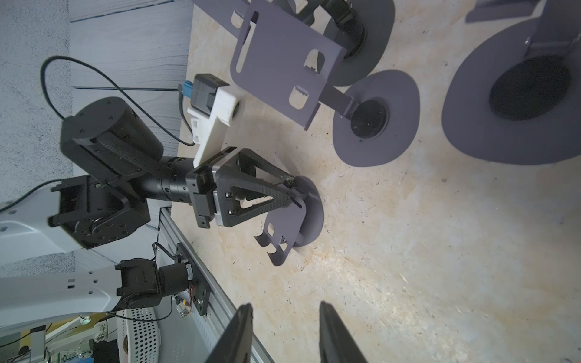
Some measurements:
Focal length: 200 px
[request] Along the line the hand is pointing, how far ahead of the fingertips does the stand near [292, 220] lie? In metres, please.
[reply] 0.142 m
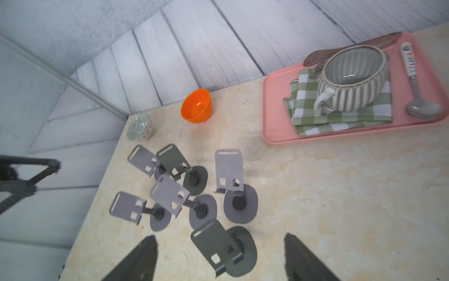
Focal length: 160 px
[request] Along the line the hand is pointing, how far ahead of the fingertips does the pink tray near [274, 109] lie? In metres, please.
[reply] 0.354 m
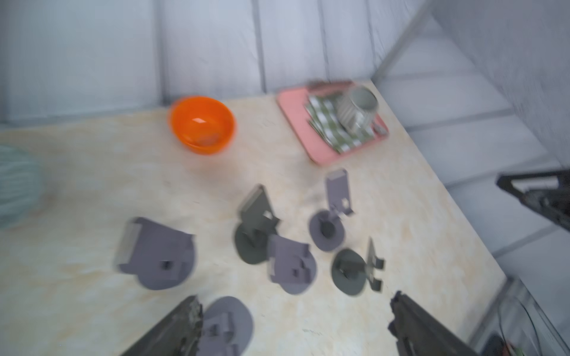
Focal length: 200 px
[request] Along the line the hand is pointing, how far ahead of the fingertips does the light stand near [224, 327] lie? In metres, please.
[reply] 0.119 m
